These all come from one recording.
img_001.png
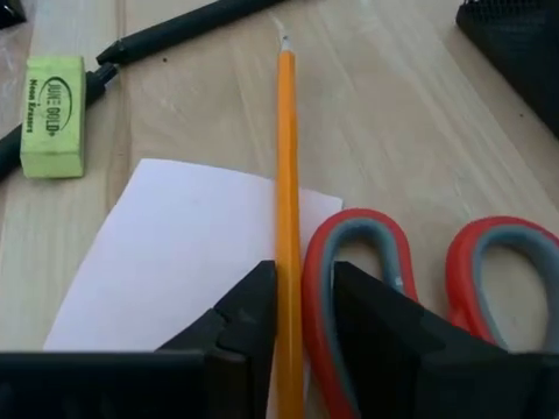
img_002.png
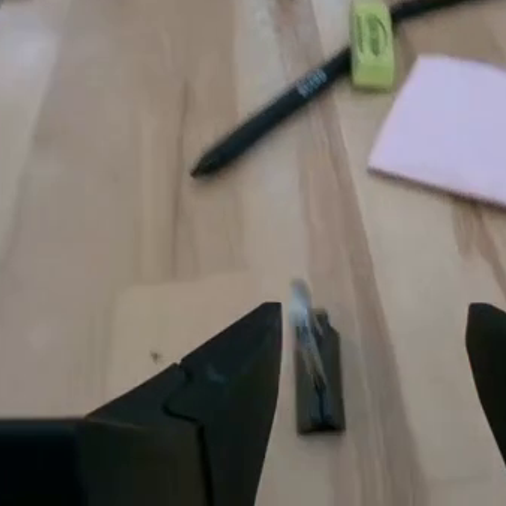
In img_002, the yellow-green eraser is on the right.
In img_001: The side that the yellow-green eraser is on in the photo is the left.
